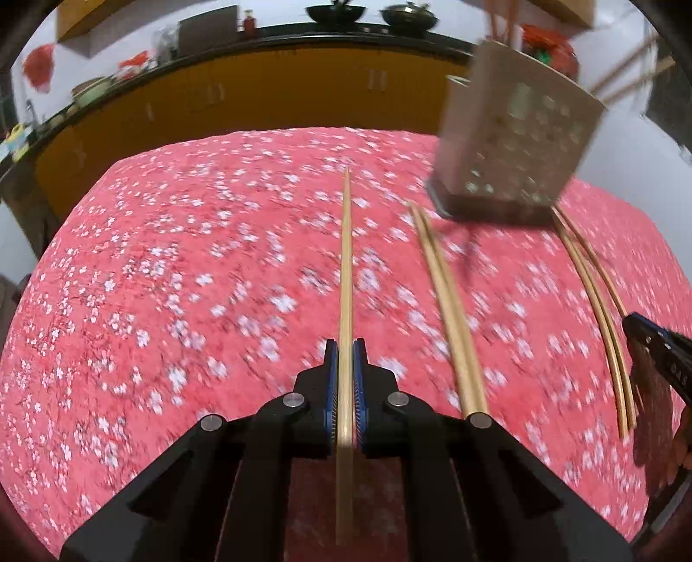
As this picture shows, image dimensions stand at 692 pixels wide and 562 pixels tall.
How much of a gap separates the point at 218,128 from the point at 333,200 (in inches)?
50.45

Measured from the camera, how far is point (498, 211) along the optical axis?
7.61 inches

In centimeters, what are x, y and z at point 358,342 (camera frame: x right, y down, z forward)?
(0.6, 2.7, 11.6)

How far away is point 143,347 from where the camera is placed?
0.120 meters

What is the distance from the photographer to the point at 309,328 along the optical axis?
136mm

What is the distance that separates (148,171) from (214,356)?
273mm

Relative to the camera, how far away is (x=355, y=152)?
25.6 cm

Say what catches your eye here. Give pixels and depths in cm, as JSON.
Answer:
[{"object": "single bamboo chopstick", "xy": [346, 259], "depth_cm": 16.1}, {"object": "beige perforated utensil holder", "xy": [514, 143], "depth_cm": 14.1}, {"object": "red floral tablecloth", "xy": [172, 281], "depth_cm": 14.9}]

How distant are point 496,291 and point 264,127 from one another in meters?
1.323

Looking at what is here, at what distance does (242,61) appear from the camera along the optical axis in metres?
0.822

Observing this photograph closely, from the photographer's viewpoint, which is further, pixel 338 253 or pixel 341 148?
pixel 341 148

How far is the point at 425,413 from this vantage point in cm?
6.7

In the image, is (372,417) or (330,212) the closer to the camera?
(372,417)

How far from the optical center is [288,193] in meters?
0.208

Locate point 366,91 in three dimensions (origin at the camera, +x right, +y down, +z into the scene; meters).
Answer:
(0.099, -0.884, 1.020)

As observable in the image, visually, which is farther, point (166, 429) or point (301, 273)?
point (301, 273)

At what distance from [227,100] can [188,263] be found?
1.250 meters

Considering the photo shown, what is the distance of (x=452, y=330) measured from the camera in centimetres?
13.5
